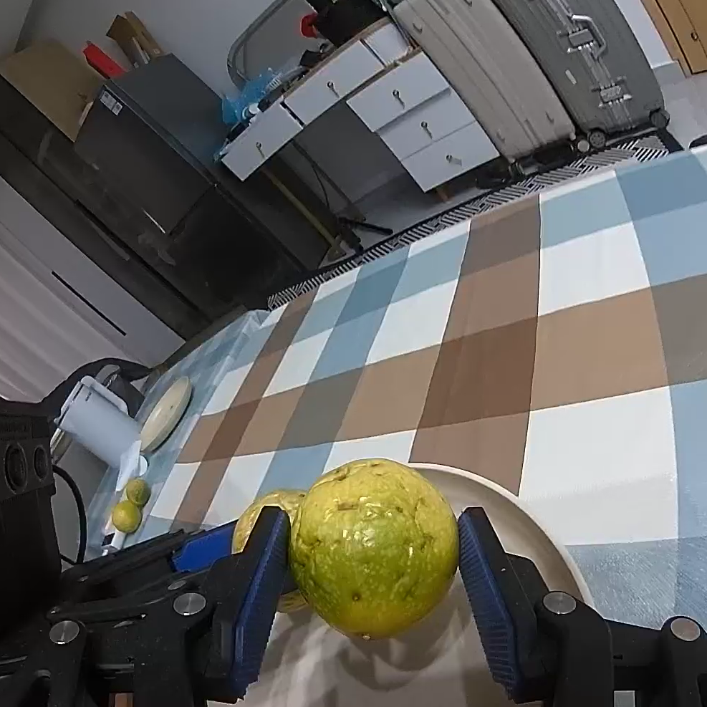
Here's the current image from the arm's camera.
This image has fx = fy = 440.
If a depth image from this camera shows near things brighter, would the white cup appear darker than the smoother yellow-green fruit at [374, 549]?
yes

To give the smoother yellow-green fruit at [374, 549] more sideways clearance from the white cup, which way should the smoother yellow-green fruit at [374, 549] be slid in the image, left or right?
right

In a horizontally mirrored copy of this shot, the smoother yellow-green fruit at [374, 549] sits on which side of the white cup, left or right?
left

